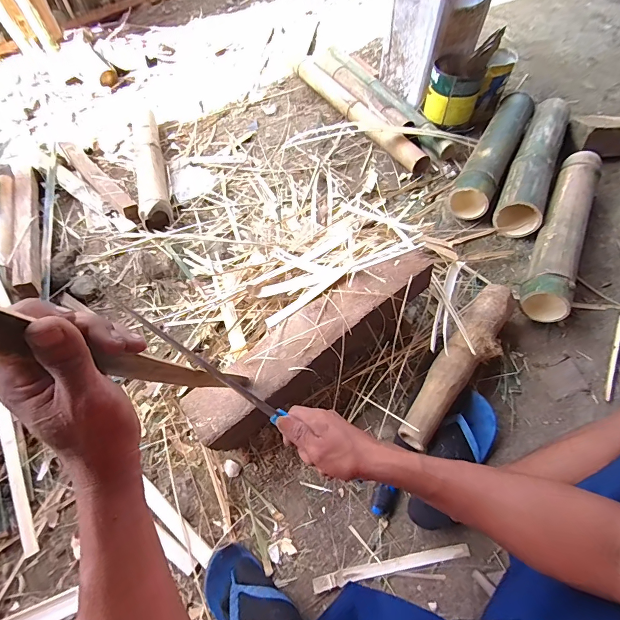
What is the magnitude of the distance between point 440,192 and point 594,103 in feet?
2.653

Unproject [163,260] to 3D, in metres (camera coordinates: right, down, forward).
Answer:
(-0.395, -0.134, 0.976)

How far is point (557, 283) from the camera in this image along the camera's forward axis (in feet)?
2.775

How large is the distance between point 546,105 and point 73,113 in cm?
189.8

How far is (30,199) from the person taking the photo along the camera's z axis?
113.4 centimetres

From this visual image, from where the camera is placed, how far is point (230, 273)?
3.049 feet

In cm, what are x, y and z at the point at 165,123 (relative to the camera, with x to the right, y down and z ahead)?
(-61.1, -78.9, 152.9)

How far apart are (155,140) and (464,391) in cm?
129.9

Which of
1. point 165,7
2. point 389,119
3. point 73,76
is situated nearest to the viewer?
point 389,119

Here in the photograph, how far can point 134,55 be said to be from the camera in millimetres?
1841

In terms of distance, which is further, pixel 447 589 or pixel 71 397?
pixel 447 589

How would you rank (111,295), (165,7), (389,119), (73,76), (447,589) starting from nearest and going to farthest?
(447,589)
(111,295)
(389,119)
(73,76)
(165,7)

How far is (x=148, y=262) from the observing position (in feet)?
3.238

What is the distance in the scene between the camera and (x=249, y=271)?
92.4 cm

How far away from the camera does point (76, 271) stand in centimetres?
102.4

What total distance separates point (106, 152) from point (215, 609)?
153.5 cm

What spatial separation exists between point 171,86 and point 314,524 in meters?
1.856

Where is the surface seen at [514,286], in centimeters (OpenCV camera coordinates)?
(55.3, -6.3, 97.6)

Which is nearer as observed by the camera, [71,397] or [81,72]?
[71,397]

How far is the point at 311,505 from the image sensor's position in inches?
28.23

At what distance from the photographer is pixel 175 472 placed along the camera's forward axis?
2.463ft

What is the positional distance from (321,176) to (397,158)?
274mm

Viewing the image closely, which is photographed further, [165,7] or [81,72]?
[165,7]
